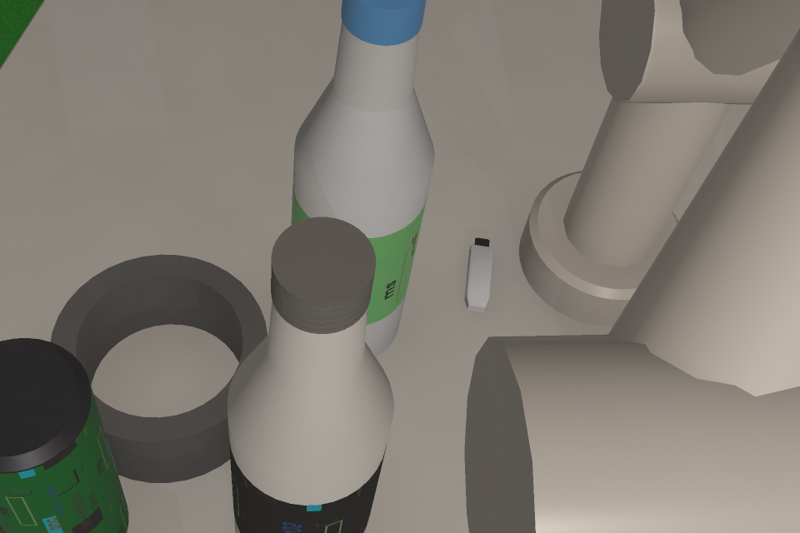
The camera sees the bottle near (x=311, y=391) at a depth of 33 cm.
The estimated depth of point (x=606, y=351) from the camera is 21 cm.
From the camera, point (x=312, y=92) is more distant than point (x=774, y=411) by 44 cm.
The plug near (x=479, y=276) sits 57 cm from the camera.
